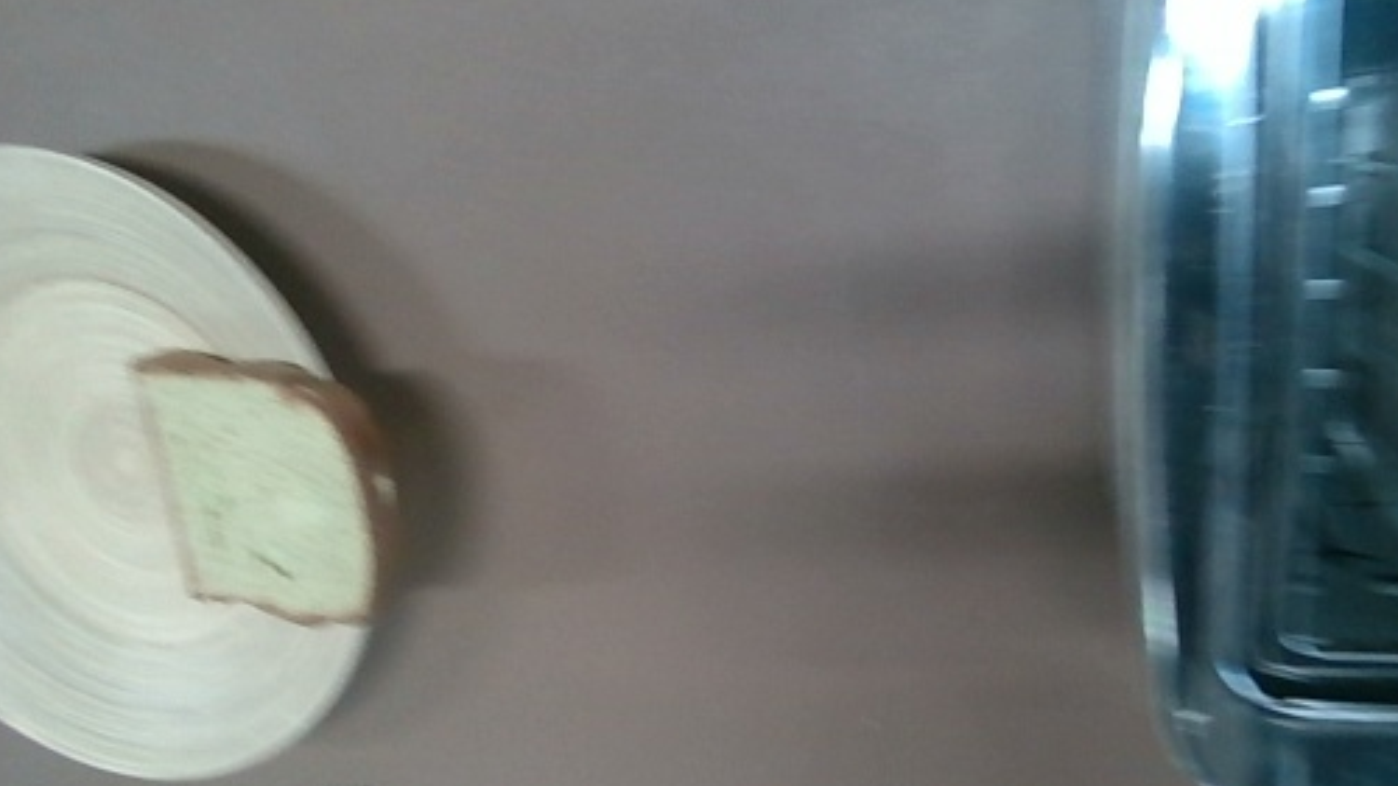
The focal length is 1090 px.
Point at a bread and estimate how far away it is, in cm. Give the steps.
Pixel: (275, 460)
Edge pixels: (249, 362), (308, 622)
Size in the image = √((308 − 249)² + (622 − 362)²) = 267 px
True size ≈ 11.3 cm
Depth = focal length × true size / size in the image = 1090 × 11.3 / 267 = 46.1 cm
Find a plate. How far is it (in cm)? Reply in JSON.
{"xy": [32, 269], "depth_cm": 48.7}
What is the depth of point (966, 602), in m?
0.443
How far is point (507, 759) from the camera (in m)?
0.524
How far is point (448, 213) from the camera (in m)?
0.450
